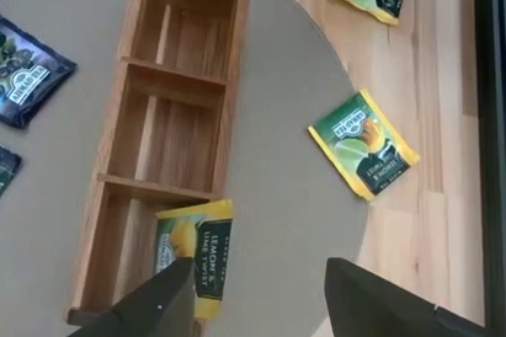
### If I slice the image with a vertical cut through the gripper, which piece, right or left, would not contain the yellow-green packet at column 362, row 144?
(1) right
(2) left
(2) left

### If grasping right here misses the yellow-green packet at column 362, row 144, was the gripper too far to the left or right in the camera view?
(1) left
(2) right
(1) left

### Suppose the wooden tray at column 160, row 167 and a cup placed at the exact middle of the image trade positions. Which way does the cup travel, left or right?
(1) left
(2) right
(1) left

### Should a rope on the wooden tray at column 160, row 167 be pulled leftwards to centre it in the frame?
(1) no
(2) yes
(1) no

